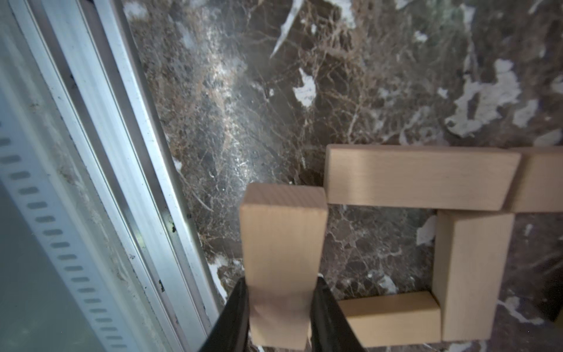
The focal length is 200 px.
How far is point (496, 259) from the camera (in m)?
0.11
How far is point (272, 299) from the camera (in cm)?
9.0
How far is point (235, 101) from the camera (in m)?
0.11
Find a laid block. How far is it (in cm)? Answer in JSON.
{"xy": [292, 247], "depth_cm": 7.6}
